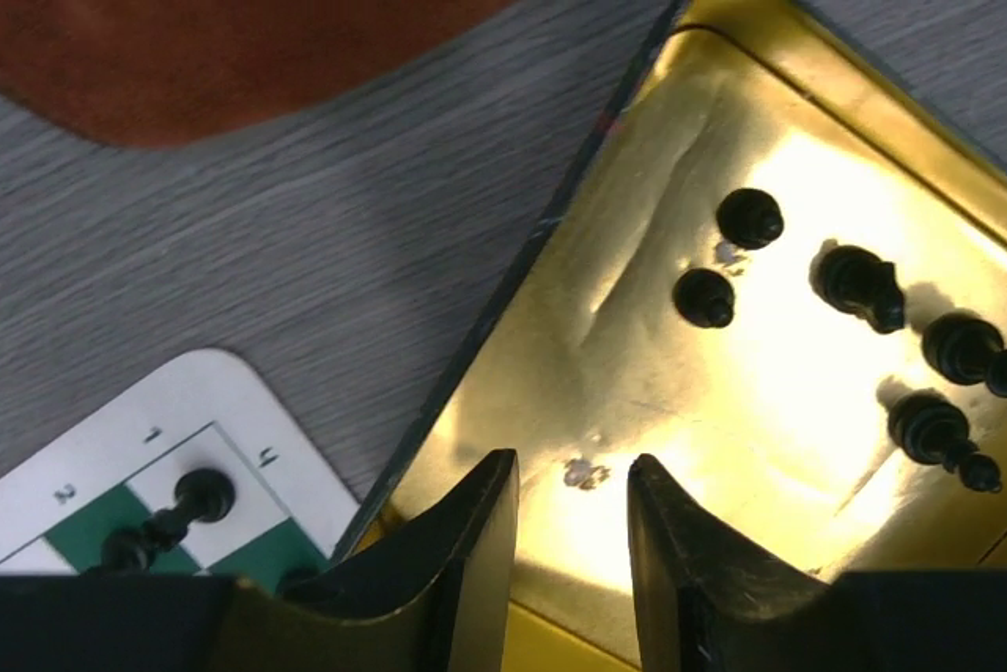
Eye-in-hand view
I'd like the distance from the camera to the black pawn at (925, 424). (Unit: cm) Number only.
19.0
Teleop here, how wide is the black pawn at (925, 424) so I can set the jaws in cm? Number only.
1.5
